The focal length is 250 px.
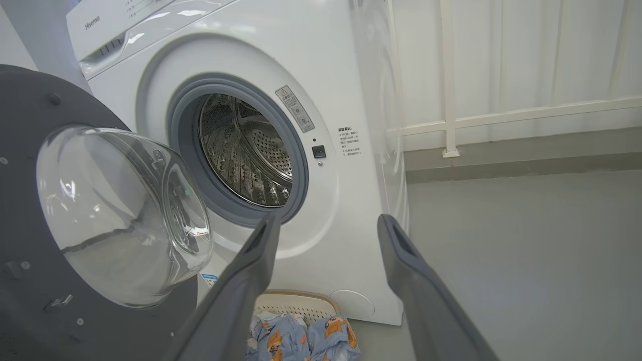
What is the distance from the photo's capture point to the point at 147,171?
1.193ft

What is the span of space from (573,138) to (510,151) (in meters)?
0.269

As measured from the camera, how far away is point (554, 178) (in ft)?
3.045

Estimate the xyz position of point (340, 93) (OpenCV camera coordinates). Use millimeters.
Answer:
(30, -127, 353)

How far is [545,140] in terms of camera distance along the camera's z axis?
1053 mm

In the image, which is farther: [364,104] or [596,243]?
[596,243]

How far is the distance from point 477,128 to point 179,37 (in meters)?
1.220

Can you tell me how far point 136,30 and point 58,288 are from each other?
424mm

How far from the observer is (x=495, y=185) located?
99.0cm

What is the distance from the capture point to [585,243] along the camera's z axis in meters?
0.645

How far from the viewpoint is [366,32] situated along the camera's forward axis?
358mm

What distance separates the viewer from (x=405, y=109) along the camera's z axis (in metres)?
1.110

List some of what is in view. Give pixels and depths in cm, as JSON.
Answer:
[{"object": "drum", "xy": [245, 151], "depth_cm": 84.8}, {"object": "white railing", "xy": [451, 121], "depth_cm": 103.9}]

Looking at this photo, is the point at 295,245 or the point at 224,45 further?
the point at 295,245

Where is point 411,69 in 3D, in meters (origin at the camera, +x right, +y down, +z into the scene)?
(0.392, -0.478, 1.040)

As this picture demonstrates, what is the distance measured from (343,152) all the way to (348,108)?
2.74 inches

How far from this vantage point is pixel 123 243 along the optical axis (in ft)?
0.982

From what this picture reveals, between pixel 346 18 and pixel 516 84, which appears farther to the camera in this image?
pixel 516 84
